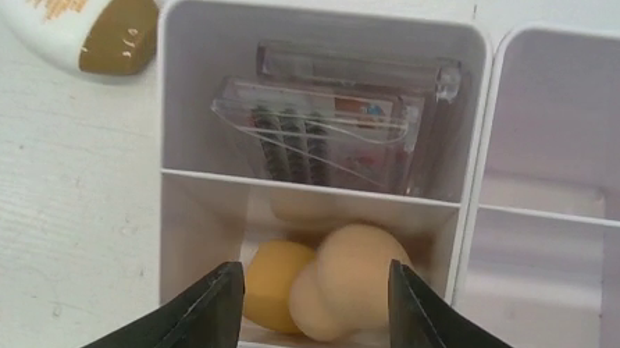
Q1. Would pulling the white tray at (609,240) to the left bring it closer to the centre of the photo?
A1. yes

Q2. Would the part of the white tray at (609,240) survive a crop that discards the left half of the image?
A2. yes

